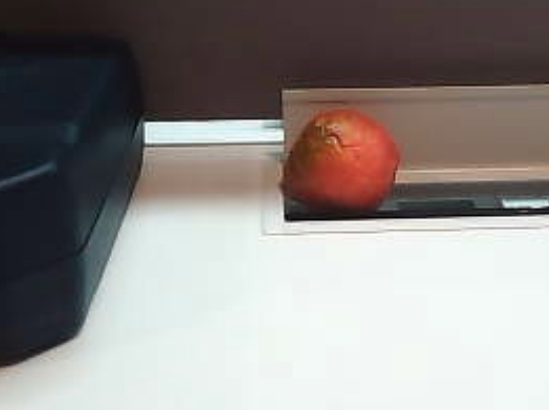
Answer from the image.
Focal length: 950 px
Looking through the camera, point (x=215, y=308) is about 487 mm away.
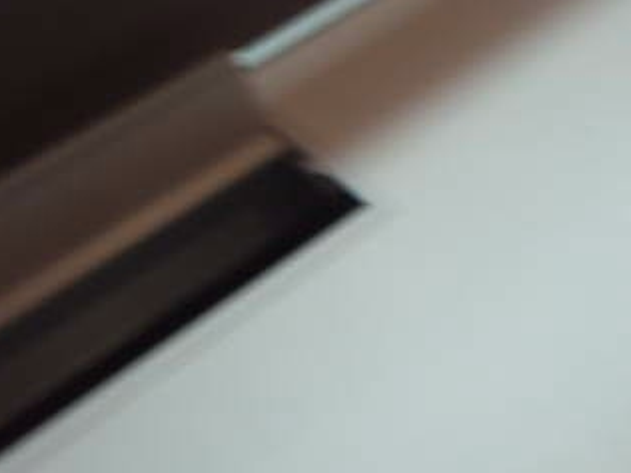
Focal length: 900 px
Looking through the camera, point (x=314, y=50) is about 569 mm away.
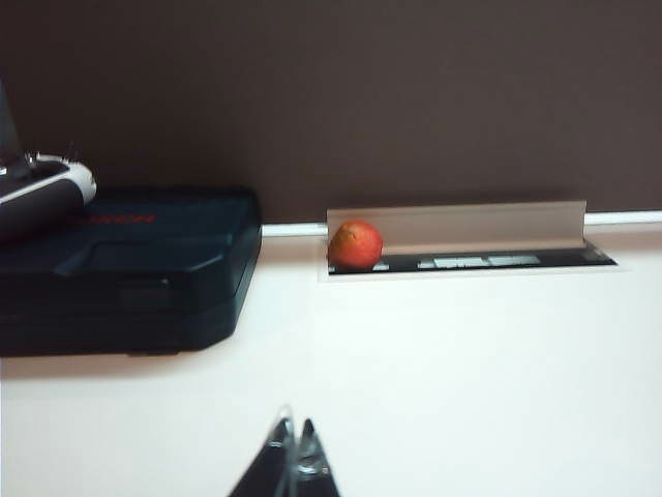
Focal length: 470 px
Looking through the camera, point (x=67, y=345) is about 454 mm away.
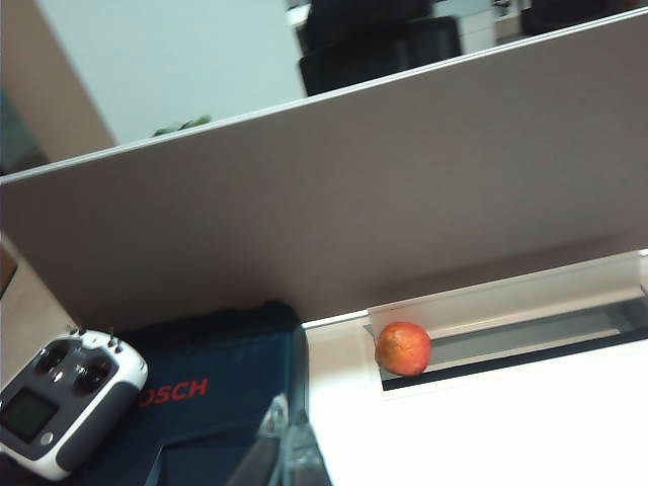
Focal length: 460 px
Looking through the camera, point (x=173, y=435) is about 505 mm away.
